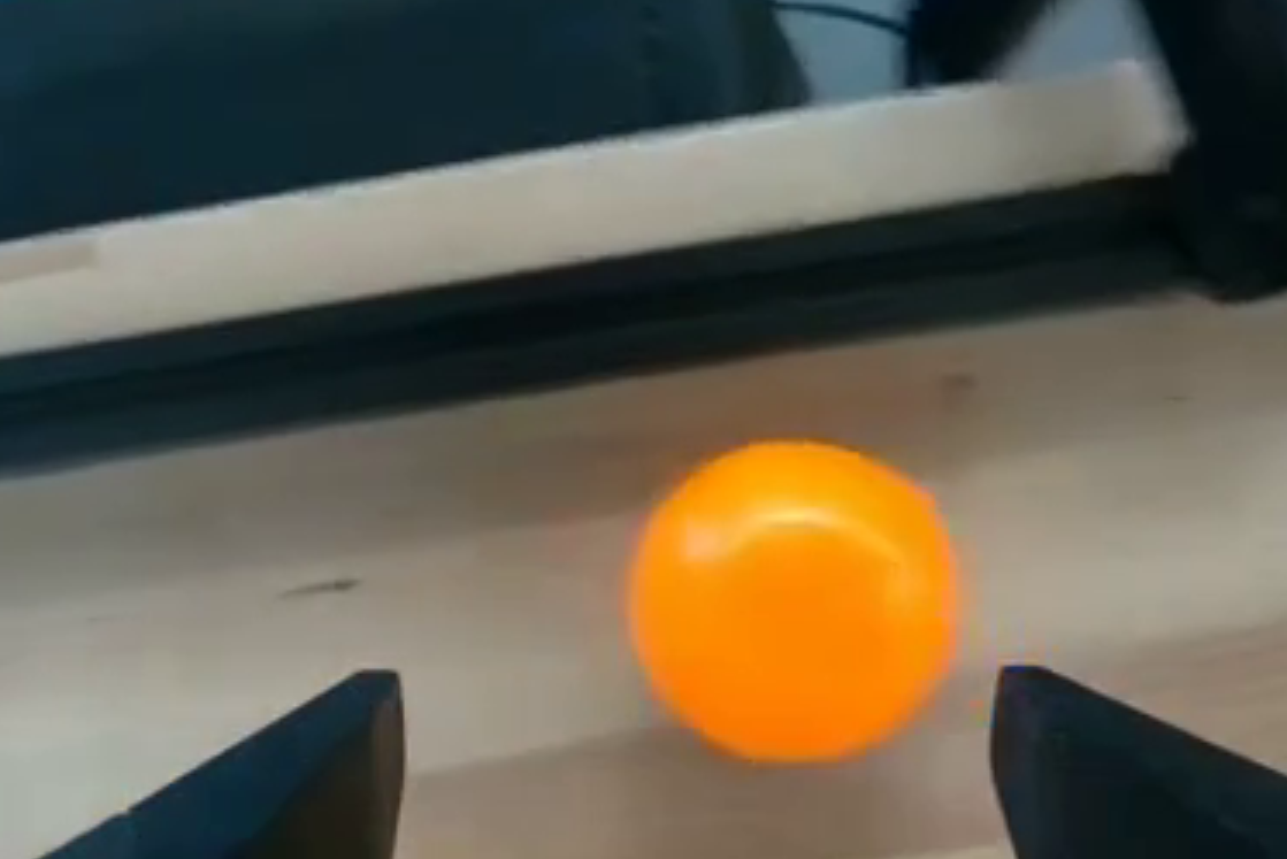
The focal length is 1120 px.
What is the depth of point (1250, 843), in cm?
6.9
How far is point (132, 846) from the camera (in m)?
0.070
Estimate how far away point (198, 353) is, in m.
0.206
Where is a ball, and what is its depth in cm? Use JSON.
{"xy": [795, 601], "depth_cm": 16.5}
